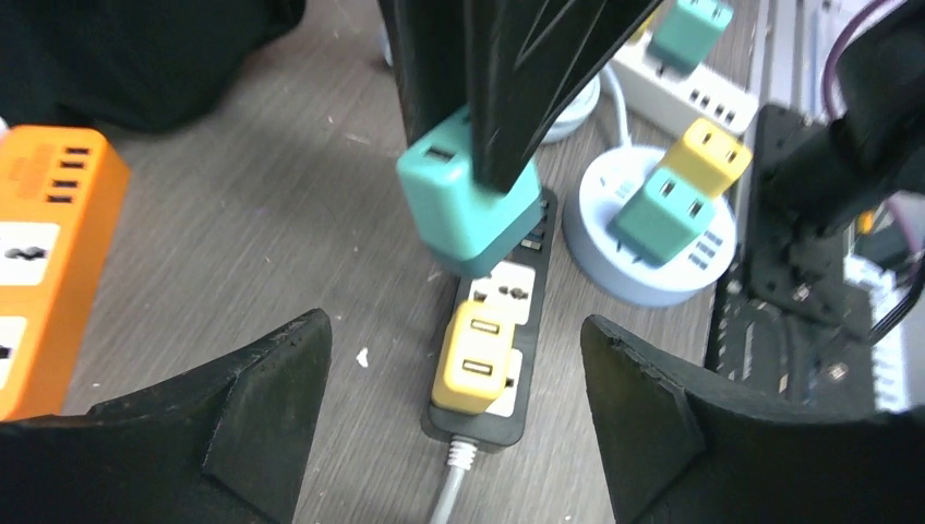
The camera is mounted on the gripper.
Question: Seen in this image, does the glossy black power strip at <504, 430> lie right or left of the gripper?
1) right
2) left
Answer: 1) right

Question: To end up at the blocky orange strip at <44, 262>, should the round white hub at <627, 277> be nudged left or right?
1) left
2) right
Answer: 1) left

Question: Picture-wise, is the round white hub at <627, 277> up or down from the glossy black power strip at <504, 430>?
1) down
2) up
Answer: 2) up

